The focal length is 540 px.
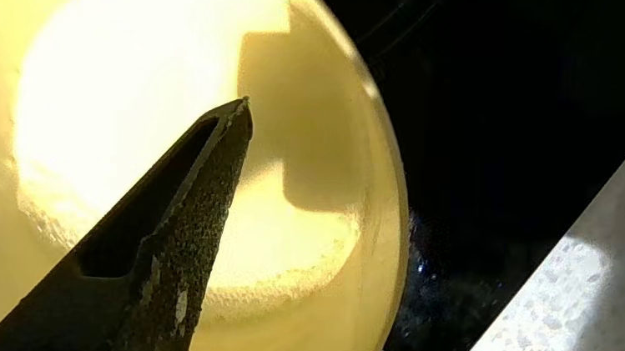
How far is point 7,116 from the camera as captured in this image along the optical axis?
0.15 metres

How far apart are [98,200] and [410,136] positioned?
0.284 ft

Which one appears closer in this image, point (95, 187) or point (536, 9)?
point (536, 9)

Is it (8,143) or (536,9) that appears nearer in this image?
(536,9)

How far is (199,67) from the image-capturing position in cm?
14.1

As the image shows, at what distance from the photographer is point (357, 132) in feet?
0.46

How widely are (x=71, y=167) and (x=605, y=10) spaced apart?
14.3cm

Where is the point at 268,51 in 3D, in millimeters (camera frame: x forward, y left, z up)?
(138, 11, 31)

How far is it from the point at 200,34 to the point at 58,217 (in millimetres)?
66

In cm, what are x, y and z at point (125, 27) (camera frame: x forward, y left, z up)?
(14.1, 4.5, 3.7)

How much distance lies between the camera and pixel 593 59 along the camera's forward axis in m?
0.12

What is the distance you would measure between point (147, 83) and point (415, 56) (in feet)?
0.23

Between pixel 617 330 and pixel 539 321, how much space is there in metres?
0.02

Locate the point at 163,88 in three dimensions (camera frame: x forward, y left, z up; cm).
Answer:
(14.5, 3.7, 2.2)

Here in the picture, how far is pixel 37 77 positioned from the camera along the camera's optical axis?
150 millimetres

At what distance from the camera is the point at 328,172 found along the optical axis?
147mm

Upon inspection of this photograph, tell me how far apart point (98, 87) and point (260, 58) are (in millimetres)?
43

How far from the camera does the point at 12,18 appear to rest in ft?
0.46

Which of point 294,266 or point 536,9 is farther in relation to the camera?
point 294,266

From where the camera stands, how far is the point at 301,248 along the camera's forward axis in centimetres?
15.6

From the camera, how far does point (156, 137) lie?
152 millimetres
